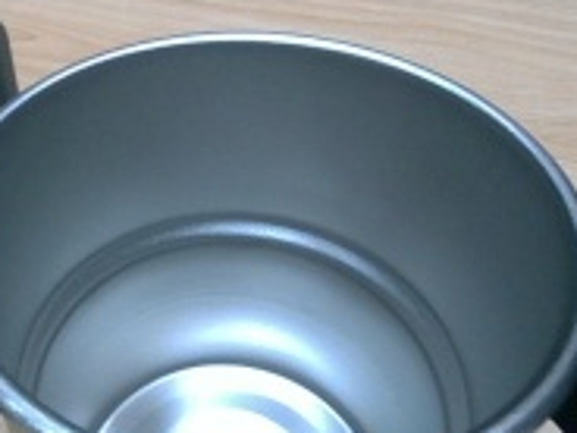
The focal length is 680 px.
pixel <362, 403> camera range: 0.12 meters
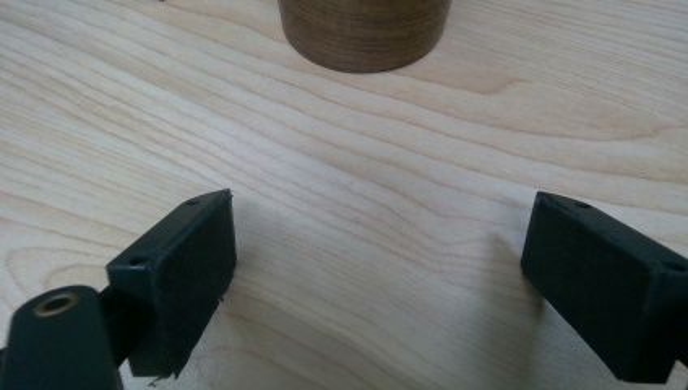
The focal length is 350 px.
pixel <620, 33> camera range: 0.15 meters
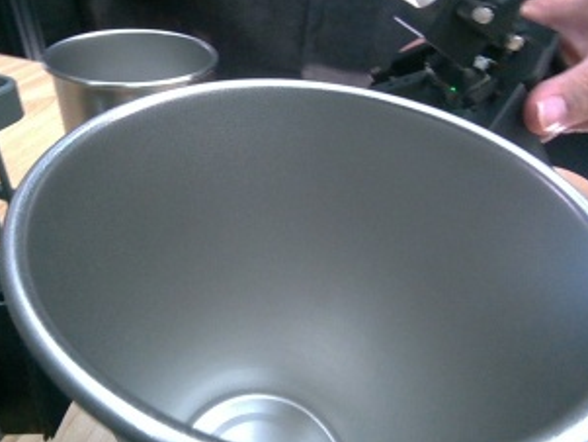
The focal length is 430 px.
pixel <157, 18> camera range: 1.15 meters
